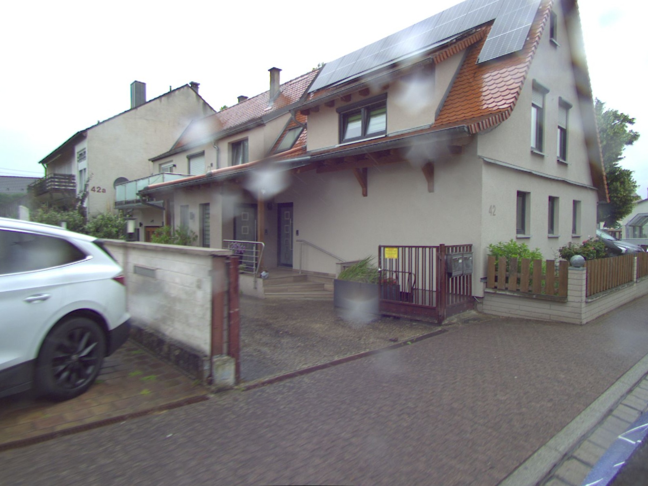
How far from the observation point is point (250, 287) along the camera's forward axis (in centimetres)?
1051

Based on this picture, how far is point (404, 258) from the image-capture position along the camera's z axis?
7665 mm

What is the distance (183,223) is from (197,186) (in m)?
1.87

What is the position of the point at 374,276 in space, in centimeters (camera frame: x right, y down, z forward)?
(104, 66, 829)

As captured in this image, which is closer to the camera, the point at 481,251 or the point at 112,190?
the point at 481,251

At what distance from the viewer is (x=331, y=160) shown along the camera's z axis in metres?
9.68

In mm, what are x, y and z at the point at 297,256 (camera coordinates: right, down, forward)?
(-794, 368, 11823)

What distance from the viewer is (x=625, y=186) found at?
2087 cm

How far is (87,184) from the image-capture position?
21.5 m

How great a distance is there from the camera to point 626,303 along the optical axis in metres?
8.53

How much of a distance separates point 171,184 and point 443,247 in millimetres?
9416

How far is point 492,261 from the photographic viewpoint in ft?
25.4

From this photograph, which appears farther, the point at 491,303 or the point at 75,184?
the point at 75,184

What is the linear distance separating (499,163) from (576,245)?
14.7 feet

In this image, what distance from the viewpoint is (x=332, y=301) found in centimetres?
961

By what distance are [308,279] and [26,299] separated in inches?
321

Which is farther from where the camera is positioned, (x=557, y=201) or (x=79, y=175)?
(x=79, y=175)

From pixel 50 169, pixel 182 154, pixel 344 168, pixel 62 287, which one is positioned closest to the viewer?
pixel 62 287

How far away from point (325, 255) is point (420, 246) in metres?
3.00

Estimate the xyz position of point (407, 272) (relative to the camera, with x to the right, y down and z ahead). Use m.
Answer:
(1.84, 0.63, 8.99)

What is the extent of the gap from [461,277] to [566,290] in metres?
1.65

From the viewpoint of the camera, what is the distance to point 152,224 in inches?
788

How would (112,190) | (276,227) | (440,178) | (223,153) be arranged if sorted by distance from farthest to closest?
(112,190) > (223,153) > (276,227) > (440,178)
